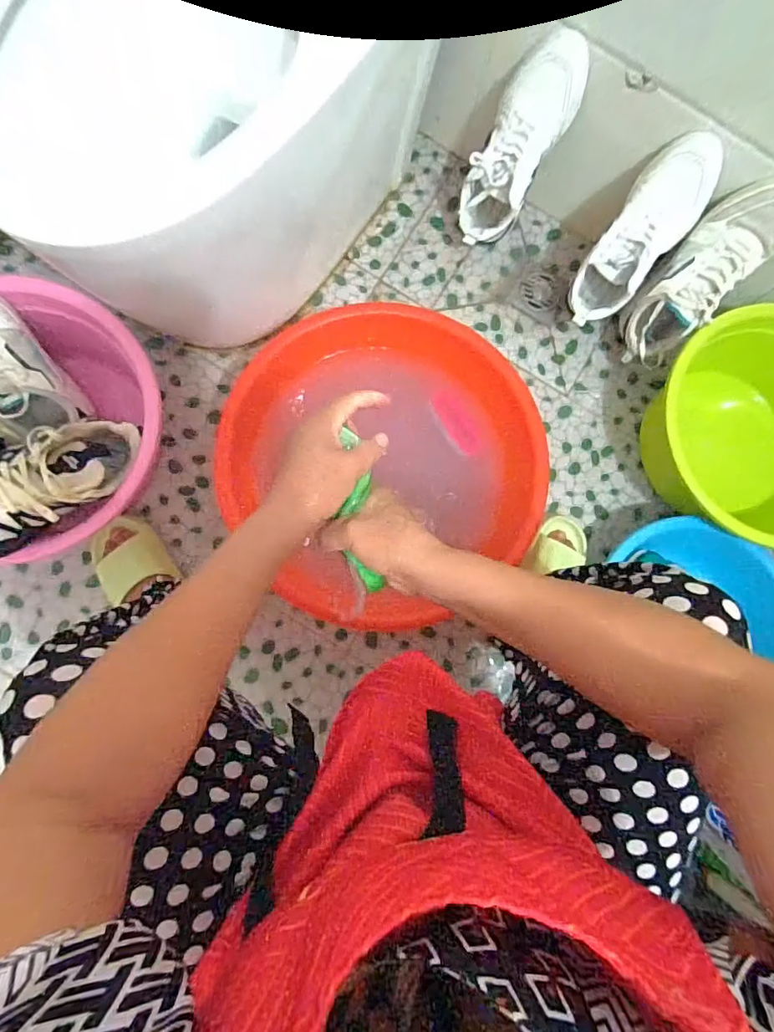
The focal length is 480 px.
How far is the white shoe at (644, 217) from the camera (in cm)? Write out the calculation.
Edge pixels: (707, 131), (582, 325)
True size across the line of sight ~ 37.2 cm
Size in the image = sqrt((707 - 582)**2 + (325 - 131)**2) = 231 px
Depth = focal length * true size / size in the image = 480 * 37.2 / 231 = 77.3 cm
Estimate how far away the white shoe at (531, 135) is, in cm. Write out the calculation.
Edge pixels: (576, 30), (468, 245)
True size across the line of sight ~ 37.8 cm
Size in the image = sqrt((576 - 468)**2 + (245 - 30)**2) = 241 px
Depth = focal length * true size / size in the image = 480 * 37.8 / 241 = 75.3 cm
